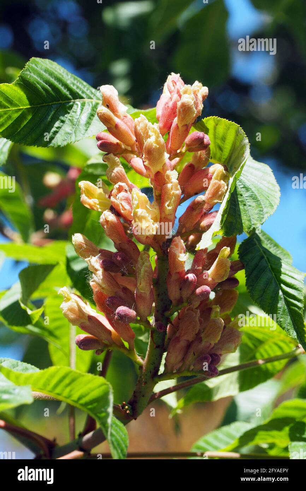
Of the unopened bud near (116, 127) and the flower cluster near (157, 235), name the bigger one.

the flower cluster

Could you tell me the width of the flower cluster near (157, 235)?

approximately 7.2 cm

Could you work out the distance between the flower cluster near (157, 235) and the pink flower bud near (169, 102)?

approximately 6.4 cm

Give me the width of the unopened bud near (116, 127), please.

approximately 0.8 cm

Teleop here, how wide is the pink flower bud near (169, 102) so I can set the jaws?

approximately 0.8 cm

